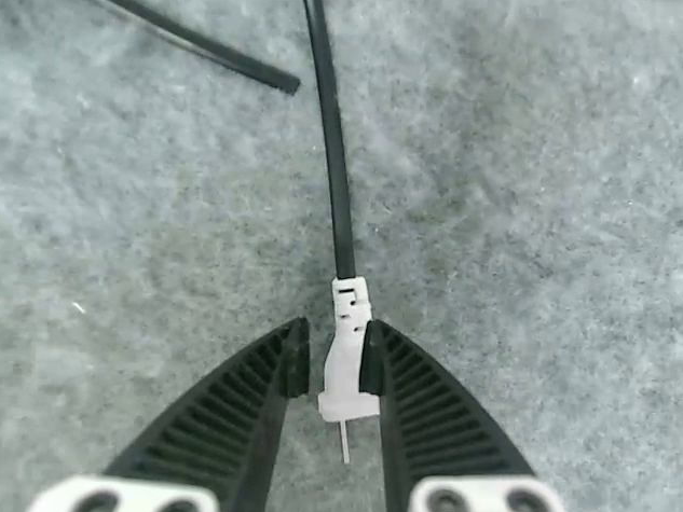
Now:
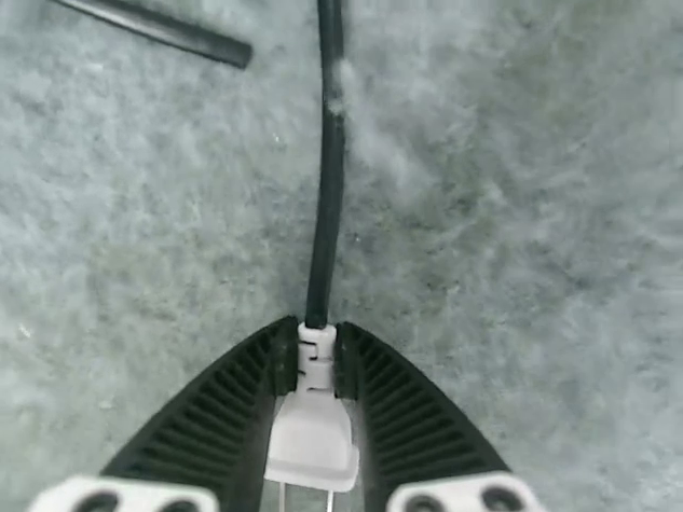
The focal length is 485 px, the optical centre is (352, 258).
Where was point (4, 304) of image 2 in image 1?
[64, 283]
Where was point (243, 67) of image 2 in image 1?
[292, 93]
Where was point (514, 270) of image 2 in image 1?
[498, 258]
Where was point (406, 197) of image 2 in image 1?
[411, 196]
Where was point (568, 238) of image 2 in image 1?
[534, 233]
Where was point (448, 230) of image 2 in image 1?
[445, 222]
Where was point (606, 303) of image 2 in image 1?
[569, 289]
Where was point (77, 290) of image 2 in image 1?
[134, 269]
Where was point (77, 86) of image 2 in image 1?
[161, 101]
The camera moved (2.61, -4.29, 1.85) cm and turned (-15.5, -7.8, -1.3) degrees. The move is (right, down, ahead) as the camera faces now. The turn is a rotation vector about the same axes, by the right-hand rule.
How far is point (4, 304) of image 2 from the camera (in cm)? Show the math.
Same point in image 1: (64, 283)
Lens distortion: small
Without the rotation = (64, 283) rotated by (15.5, 7.8, 1.3) degrees = (143, 147)
Disparity in y = 147 - 304 = -157 px
Pixels from centre = 147 - 258 = -111 px
Depth = (focal length × move down - pixels from centre × move ahead) / disparity = (485 × (-4.29) - (-111) × 1.85) / (-157) = (-2080.65 - (-205.35)) / (-157) = -1875.3 / (-157) = 11.9 cm
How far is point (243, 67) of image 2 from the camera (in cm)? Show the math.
Same point in image 1: (292, 93)
Lens distortion: small
Without the rotation = (292, 93) rotated by (15.5, 7.8, 1.3) degrees = (361, -72)
Disparity in y = -72 - 67 = -139 px
Pixels from centre = -72 - 258 = -330 px
Depth = (focal length × move down - pixels from centre × move ahead) / disparity = (485 × (-4.29) - (-330) × 1.85) / (-139) = (-2080.65 - (-610.5)) / (-139) = -1470.15 / (-139) = 10.6 cm
